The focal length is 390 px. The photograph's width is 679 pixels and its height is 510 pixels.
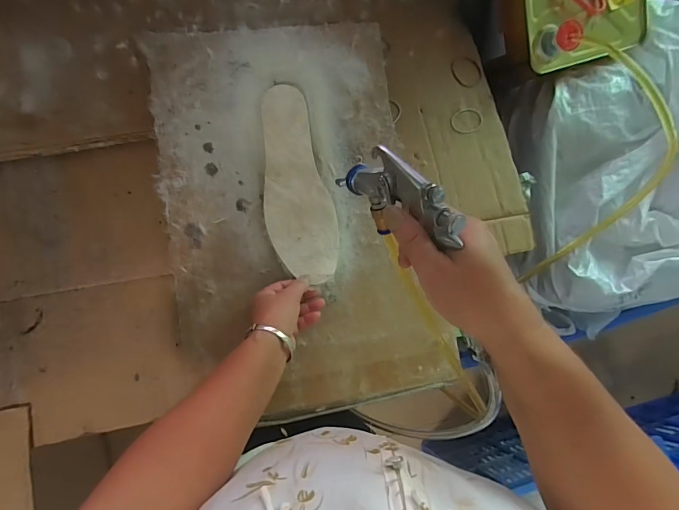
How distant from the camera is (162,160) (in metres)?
0.52

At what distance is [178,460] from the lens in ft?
0.97

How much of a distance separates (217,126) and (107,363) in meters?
0.36

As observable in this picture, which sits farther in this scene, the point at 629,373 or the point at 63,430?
the point at 629,373

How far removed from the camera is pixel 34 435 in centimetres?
45.5

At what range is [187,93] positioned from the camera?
0.54 meters

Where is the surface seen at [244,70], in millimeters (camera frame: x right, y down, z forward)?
(-142, -271, 558)

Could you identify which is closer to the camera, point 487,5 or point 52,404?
point 52,404

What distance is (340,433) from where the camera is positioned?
321 millimetres

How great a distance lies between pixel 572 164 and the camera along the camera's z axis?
2.316 ft

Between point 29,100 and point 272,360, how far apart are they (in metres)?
0.50

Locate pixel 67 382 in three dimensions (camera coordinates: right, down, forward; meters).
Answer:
(-0.353, 0.166, 0.473)

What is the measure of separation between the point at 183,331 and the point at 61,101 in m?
0.37

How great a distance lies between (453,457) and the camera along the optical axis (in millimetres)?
1068

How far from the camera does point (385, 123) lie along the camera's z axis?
1.951ft

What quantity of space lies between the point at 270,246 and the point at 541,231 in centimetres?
48.2

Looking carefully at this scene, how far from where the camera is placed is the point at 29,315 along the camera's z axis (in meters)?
0.47

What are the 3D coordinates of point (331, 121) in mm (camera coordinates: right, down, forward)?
(-15, -199, 578)

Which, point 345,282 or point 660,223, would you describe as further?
point 660,223

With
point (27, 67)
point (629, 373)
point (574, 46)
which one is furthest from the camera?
point (629, 373)

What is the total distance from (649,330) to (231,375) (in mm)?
1665

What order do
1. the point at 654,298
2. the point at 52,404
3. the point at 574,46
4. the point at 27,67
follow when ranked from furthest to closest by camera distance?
the point at 654,298 > the point at 574,46 > the point at 27,67 > the point at 52,404

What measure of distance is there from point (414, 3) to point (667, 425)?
1.42m
